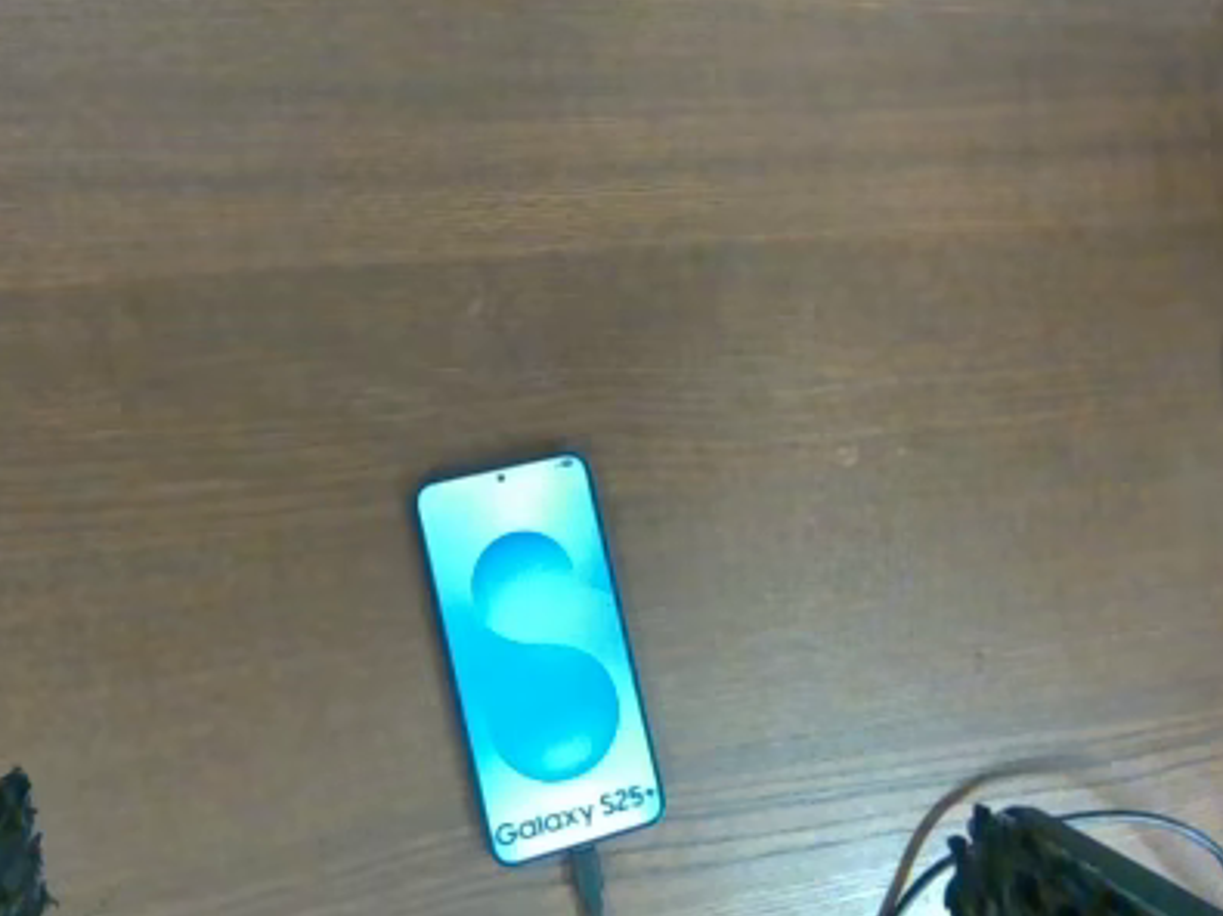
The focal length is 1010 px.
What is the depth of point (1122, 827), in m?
0.478
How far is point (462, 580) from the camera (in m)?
0.408
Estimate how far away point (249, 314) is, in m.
0.407
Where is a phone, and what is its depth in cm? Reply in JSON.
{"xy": [521, 570], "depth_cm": 41.2}
